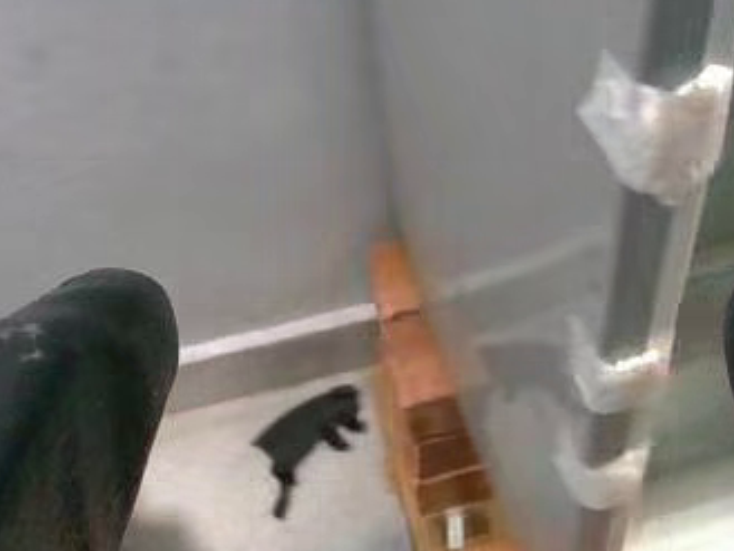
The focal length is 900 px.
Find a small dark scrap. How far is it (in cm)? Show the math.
Location: (315, 422)
Endpoints: (272, 474), (353, 387)
Span in pixels = sqrt((353 - 272)^2 + (474 - 387)^2) = 119 px
Actual span ≈ 12.5 cm
Distance = focal length * actual span / span in pixels = 900 * 12.5 / 119 = 94.5 cm
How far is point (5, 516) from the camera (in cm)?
6.0
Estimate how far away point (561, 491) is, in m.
0.470
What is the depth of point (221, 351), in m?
0.945
